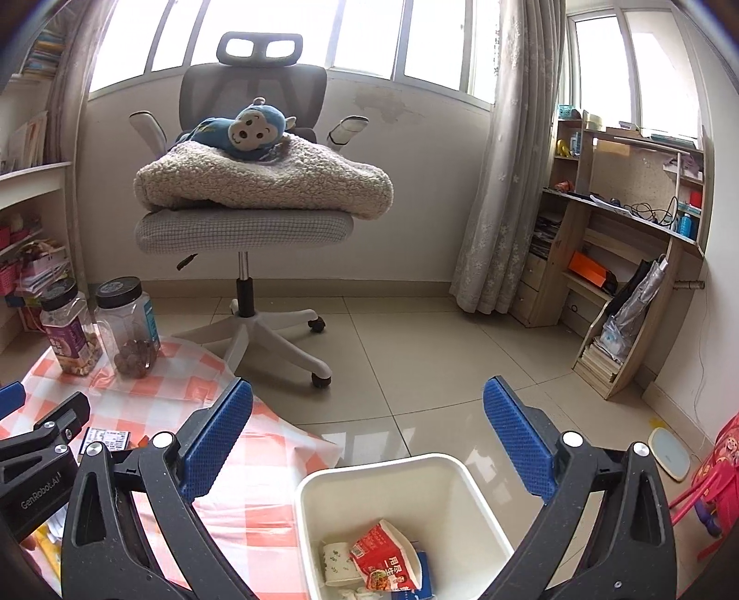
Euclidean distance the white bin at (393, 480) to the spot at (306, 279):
110.8 cm
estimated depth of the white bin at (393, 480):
33.2 cm
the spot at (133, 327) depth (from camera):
34.6 cm
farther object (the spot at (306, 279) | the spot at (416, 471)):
the spot at (306, 279)
